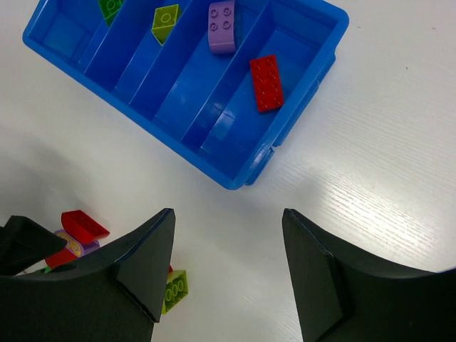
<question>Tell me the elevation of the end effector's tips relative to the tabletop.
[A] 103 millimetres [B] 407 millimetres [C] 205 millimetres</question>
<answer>C</answer>
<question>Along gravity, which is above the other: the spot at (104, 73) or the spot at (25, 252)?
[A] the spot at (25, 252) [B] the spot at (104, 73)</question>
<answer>A</answer>
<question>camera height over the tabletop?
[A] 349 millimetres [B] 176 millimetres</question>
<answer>A</answer>
